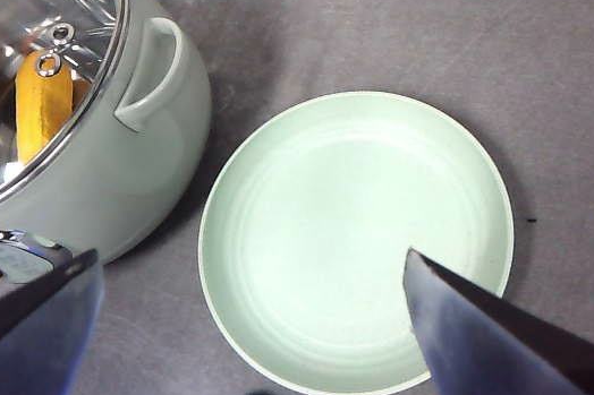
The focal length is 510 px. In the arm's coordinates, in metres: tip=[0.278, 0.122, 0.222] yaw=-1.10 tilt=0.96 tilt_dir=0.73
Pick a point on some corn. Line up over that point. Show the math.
Corn: pixel (42, 101)
Spot straight below the gripper: (370, 378)
Error right in the picture: about -0.205 m
Error up in the picture: about 0.188 m
Picture right, in the arm's axes = (cos(yaw), sin(yaw)) = (cos(-1.10), sin(-1.10)) = (0.454, -0.891)
Picture up, in the arm's axes = (-sin(yaw), cos(yaw)) = (0.891, 0.454)
Move = error right * picture right + error up * picture up = -0.205 * (0.454, -0.891) + 0.188 * (0.891, 0.454) = (0.074, 0.268) m
Target = tip + move = (0.278, 0.122) + (0.074, 0.268) = (0.352, 0.390) m
Distance to move = sqrt(0.074^2 + 0.268^2) = 0.278 m
Lined up before moving (within 0.02 m)? 0.278 >= 0.02, so no
